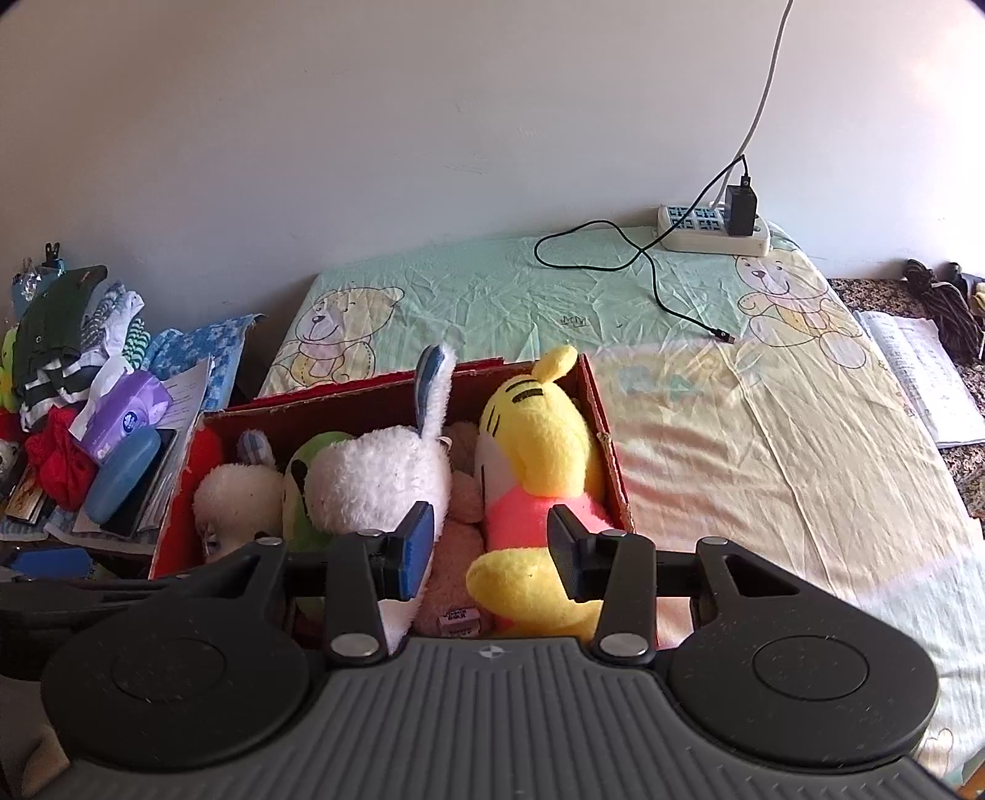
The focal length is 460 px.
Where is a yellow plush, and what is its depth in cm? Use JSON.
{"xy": [538, 456], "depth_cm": 21.4}
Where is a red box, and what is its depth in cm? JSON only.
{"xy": [361, 407], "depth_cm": 31.0}
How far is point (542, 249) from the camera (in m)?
0.637
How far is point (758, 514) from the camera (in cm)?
32.8
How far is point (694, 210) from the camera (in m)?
0.610
